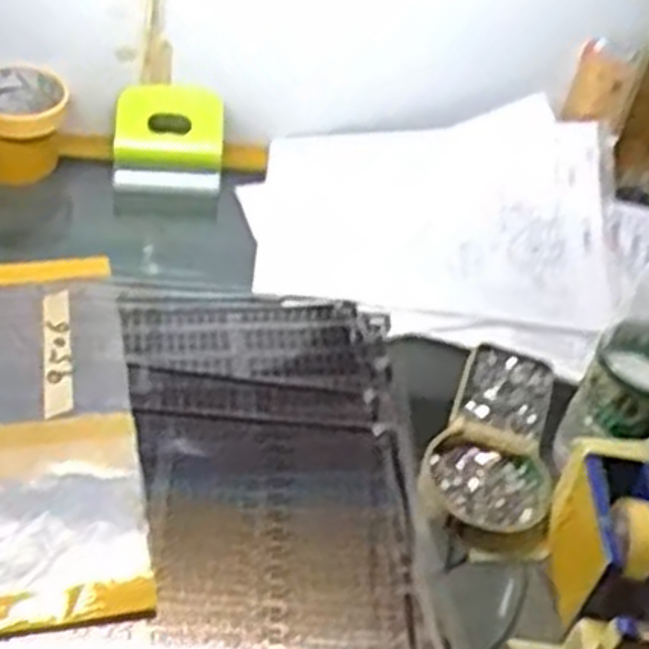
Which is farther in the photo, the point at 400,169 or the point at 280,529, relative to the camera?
the point at 400,169

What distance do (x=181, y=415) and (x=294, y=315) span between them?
0.133 metres

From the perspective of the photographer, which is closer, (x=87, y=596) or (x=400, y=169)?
(x=87, y=596)

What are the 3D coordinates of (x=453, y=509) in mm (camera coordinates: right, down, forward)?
(84, 122, 670)

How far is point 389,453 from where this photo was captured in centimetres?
71.2

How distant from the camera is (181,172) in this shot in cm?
92.3

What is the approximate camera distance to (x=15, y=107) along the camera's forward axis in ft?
3.087

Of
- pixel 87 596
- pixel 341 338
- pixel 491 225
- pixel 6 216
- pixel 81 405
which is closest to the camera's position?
pixel 87 596

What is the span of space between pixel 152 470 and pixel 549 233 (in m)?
0.427

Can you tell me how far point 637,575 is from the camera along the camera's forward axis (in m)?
0.588

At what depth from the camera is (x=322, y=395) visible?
2.440ft

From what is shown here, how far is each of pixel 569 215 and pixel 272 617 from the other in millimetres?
470

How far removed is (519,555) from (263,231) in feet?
1.193

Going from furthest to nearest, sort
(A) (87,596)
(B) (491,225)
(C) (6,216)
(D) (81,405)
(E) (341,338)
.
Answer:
(C) (6,216) > (B) (491,225) > (E) (341,338) > (D) (81,405) > (A) (87,596)

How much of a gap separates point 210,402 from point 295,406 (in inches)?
2.49

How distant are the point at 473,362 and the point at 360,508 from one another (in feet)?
0.552

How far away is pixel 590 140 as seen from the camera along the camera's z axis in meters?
0.902

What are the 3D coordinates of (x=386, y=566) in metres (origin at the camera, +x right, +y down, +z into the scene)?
(0.039, 0.152, 0.641)

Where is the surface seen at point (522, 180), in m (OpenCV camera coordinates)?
(0.179, -0.132, 0.905)

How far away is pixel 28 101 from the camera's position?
36.88 inches

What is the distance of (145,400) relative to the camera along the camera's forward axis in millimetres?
721

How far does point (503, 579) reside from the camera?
856 millimetres

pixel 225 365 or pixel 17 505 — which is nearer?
pixel 17 505
